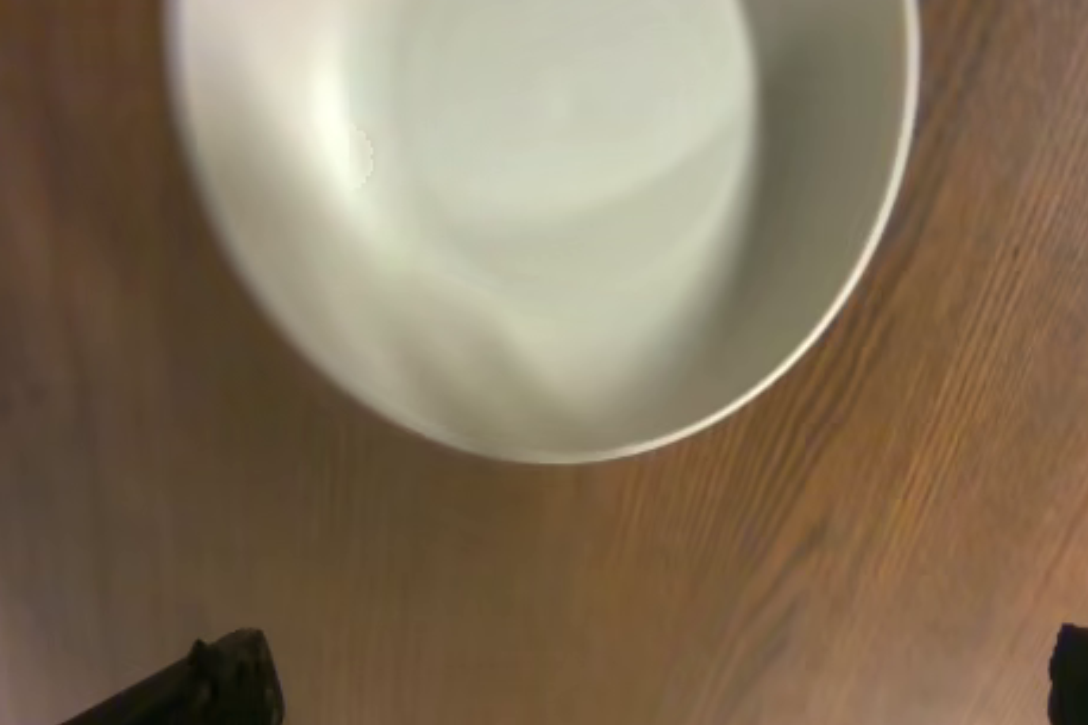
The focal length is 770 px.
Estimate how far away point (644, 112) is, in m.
0.236
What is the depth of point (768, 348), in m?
0.243
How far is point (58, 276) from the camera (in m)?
0.315
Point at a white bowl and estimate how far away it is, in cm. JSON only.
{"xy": [549, 165], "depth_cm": 24.9}
